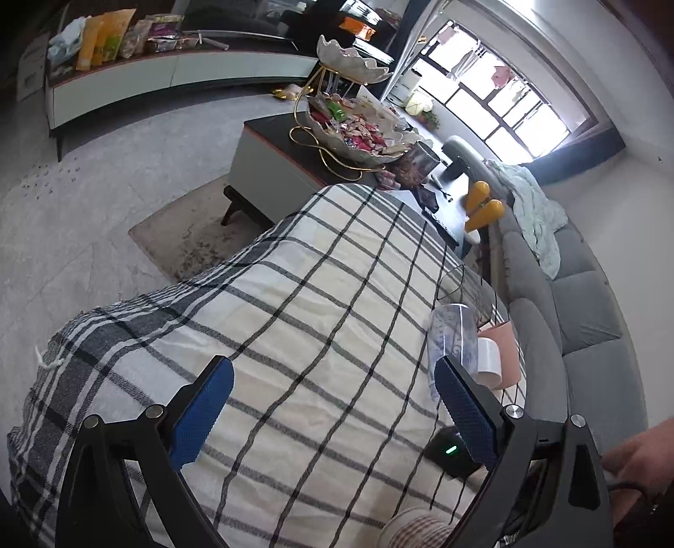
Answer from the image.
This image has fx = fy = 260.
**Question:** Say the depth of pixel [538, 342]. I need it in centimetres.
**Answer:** 80.3

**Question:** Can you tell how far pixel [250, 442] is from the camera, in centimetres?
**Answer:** 18.0

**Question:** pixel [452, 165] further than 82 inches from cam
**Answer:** Nope

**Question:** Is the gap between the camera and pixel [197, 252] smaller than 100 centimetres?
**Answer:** Yep

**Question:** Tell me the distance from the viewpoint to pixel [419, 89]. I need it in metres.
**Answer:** 3.285

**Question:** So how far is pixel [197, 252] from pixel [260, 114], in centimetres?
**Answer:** 118.2

